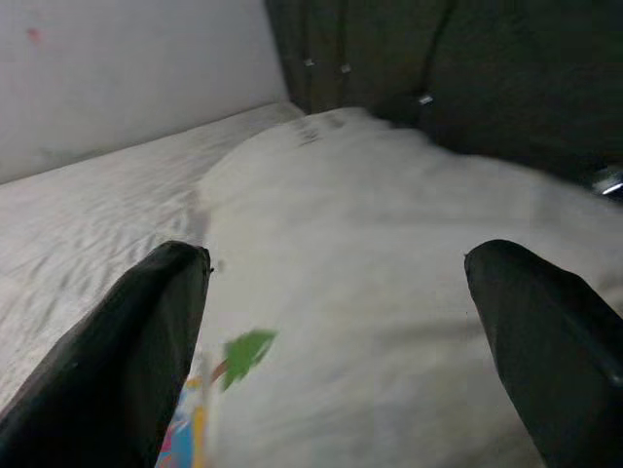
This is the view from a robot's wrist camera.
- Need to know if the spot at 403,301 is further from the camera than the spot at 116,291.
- yes
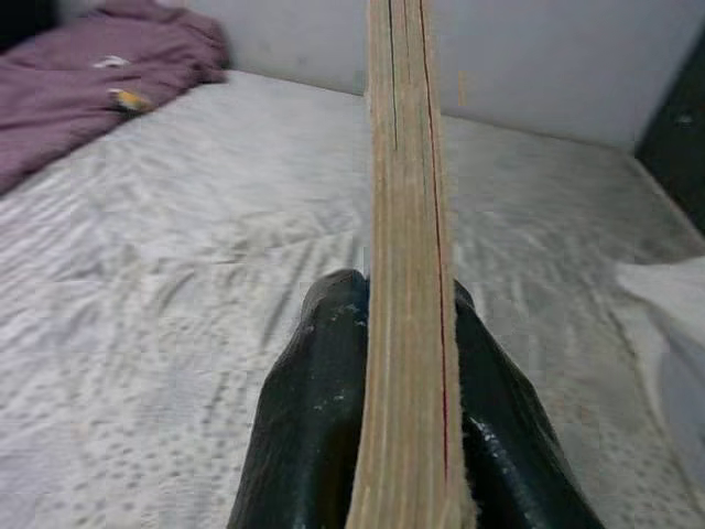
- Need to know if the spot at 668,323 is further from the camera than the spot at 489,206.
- no
